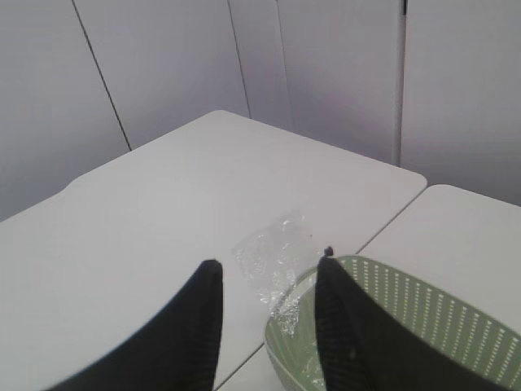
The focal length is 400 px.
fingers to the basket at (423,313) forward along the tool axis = 23.0 centimeters
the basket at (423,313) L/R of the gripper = right
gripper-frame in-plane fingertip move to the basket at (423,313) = 15.8 centimeters to the right, 19.0 centimeters down
